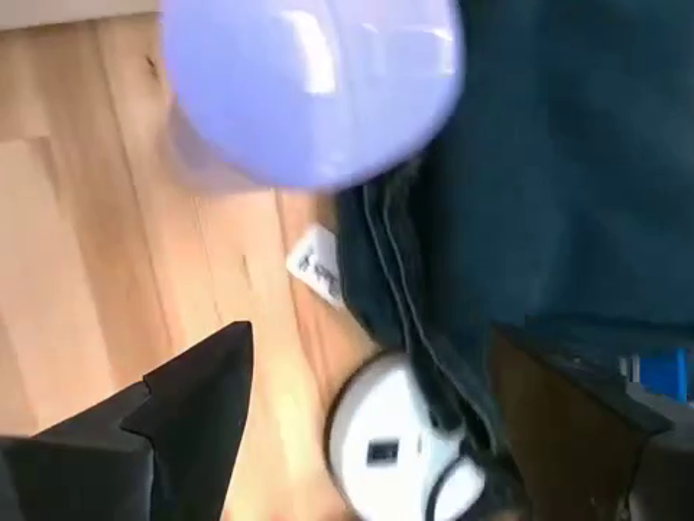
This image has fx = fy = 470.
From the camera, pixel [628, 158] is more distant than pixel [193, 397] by 23 centimetres.
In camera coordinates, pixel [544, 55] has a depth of 28 centimetres.
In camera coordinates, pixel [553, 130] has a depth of 29 centimetres.
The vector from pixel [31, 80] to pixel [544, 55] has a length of 28 centimetres.
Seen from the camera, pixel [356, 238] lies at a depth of 28 centimetres.
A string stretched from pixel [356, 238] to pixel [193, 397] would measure 22 centimetres.
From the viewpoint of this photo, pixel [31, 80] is 23 centimetres away.
